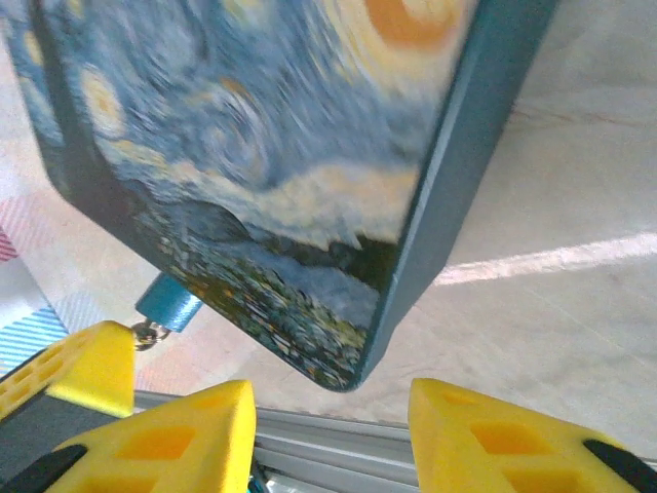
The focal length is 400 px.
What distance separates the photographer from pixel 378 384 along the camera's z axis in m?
0.230

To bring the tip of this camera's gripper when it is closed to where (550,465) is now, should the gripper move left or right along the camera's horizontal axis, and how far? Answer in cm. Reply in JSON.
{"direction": "right", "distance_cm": 3.1}

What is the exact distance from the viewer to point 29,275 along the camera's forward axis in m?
0.632

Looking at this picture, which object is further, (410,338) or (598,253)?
(410,338)

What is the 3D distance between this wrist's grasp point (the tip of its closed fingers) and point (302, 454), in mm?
260

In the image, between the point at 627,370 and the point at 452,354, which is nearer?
the point at 627,370

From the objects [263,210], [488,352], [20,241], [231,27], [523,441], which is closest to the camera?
[523,441]

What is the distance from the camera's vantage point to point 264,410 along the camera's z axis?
1.071 ft

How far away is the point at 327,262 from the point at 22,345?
0.699 meters

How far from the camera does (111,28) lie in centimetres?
11.3

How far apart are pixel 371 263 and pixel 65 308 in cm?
59.4

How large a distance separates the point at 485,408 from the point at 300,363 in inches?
2.73

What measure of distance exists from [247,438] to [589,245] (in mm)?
123

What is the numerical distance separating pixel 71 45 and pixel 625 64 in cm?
16.6

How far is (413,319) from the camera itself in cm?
19.3

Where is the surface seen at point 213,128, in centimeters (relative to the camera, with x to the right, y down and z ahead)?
(-2.9, -3.2, 10.7)

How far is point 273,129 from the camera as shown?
0.095m

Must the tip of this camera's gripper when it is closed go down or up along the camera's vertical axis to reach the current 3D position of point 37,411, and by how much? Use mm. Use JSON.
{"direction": "down", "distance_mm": 25}

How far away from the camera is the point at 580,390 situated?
6.24 inches

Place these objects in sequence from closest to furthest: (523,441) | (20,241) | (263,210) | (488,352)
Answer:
(523,441)
(263,210)
(488,352)
(20,241)

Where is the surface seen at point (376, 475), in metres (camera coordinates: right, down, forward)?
(0.035, 0.152, 0.267)

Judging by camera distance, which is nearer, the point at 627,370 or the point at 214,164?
the point at 214,164

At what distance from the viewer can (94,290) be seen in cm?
44.4

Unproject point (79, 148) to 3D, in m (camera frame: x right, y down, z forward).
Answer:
(-0.096, -0.039, 0.157)

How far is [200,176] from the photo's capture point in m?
0.119

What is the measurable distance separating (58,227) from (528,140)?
1.511ft

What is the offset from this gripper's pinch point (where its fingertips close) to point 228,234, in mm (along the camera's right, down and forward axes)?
(-31, -39, 31)
